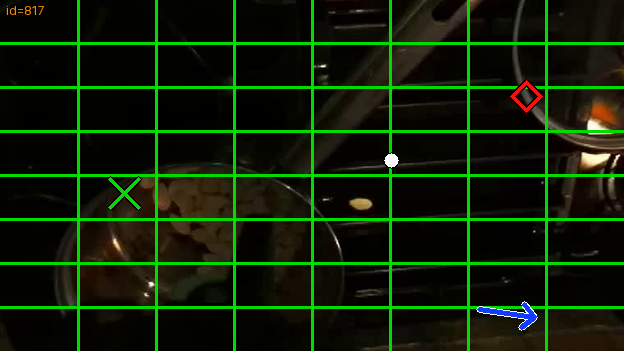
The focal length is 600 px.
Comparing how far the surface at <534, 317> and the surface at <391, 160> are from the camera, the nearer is the surface at <391, 160>.
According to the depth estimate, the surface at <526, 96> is 430 mm from the camera.
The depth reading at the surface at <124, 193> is 441 mm.
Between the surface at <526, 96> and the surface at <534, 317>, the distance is 311 mm.
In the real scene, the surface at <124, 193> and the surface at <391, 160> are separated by 201 mm, point to point.
